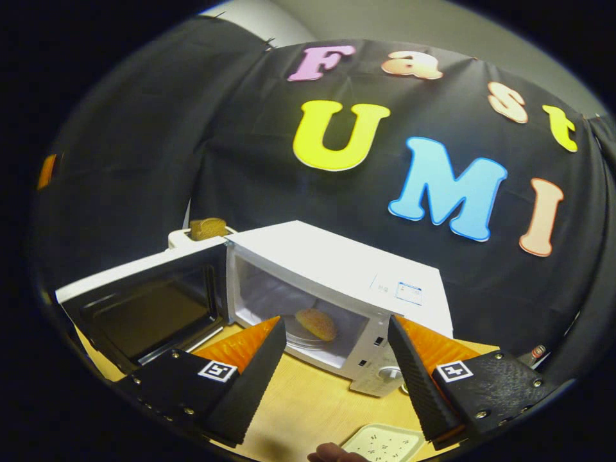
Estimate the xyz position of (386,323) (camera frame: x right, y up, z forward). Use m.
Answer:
(0.101, -0.140, 0.232)

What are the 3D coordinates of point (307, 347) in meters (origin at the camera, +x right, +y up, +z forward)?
(-0.011, -0.268, 0.357)

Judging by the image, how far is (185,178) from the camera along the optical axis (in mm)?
722

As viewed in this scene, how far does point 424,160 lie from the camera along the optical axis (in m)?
0.513

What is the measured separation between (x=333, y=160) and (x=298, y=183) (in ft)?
0.511

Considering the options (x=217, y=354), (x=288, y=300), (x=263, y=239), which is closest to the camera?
(x=217, y=354)

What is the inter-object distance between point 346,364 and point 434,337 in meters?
0.285

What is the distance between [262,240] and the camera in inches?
14.49

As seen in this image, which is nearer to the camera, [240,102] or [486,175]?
[486,175]

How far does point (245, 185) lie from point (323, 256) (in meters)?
0.549

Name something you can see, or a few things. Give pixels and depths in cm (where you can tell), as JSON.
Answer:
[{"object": "table", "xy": [312, 398]}, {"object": "microwave oven", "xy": [337, 270], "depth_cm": 31.5}, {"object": "food", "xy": [316, 323], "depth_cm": 37.6}]

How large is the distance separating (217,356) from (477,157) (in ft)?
2.439

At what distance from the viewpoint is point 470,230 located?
475 millimetres

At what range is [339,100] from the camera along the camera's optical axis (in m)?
0.588

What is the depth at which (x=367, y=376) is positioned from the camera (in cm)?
24.6

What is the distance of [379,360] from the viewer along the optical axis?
23.0 centimetres

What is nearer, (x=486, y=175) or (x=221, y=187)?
(x=486, y=175)

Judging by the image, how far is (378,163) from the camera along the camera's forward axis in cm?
57.5
